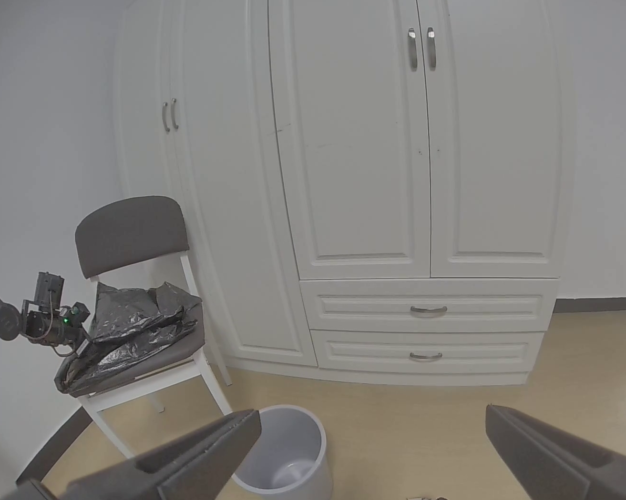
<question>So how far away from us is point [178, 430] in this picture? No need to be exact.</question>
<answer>About 75cm.</answer>
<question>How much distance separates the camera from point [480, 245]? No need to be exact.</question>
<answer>About 56cm.</answer>
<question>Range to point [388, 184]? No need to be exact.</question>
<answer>About 61cm.</answer>
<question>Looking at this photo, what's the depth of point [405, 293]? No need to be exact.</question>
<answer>About 67cm.</answer>
